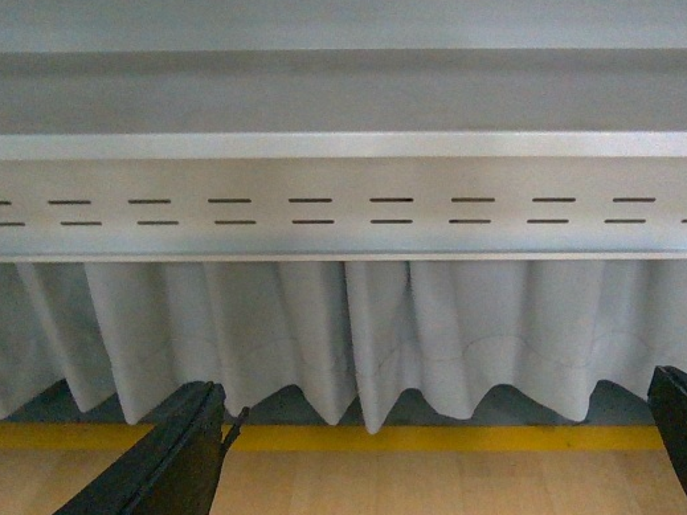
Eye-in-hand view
1. Distance of point column 454, row 282 from the lens in mm?
about 724 millimeters
2. Is the distance from the camera to point column 407, row 53 greater than the distance to point column 332, row 360? (Y/N)
N
3. distance point column 430, row 355 and point column 29, row 291
Report lengths in mm.
about 536 millimeters
4. Compute the depth of point column 367, row 299 in camera coordinates. Report lengths in mm.
about 662 millimeters
5. Camera distance of point column 430, row 355 in mm?
about 707 millimeters
6. If I'm looking through this camera, how far away is point column 29, row 291 in mm?
about 709 millimeters
7. Q: distance between point column 454, row 282 and point column 591, row 311 in mm?
about 181 millimeters
